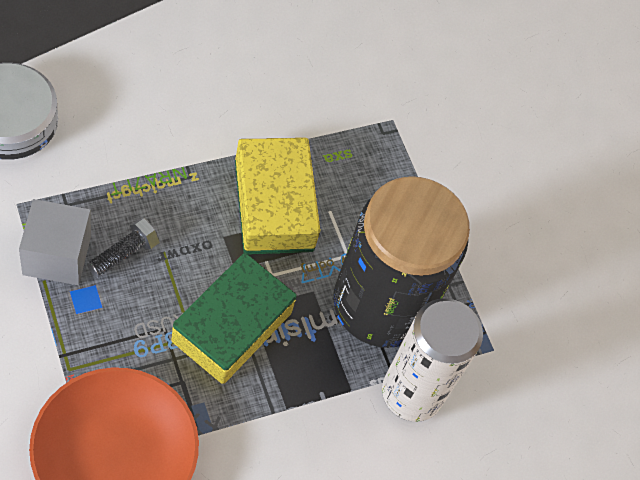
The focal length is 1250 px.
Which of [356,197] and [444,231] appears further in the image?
[356,197]

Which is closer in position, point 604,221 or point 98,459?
point 98,459

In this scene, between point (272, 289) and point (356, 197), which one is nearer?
point (272, 289)

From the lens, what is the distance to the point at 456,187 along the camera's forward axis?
1154 mm

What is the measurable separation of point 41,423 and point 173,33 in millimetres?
411

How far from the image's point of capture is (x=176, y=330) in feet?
3.32

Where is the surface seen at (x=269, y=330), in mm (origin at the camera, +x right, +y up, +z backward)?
(-42, -75, -1037)

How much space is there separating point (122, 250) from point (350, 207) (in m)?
0.21

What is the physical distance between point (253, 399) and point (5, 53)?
0.73m

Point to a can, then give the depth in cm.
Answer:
(431, 359), 92.7 cm

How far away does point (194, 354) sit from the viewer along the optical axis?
102.3 centimetres

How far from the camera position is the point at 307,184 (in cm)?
108.8

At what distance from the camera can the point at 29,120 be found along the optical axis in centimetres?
108.1

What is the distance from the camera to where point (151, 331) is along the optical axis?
1043 mm

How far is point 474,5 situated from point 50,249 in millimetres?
510

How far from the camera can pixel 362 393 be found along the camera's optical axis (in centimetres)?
104.4

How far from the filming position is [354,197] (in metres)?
1.13

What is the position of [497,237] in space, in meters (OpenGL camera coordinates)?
(0.161, 0.002, -1.135)
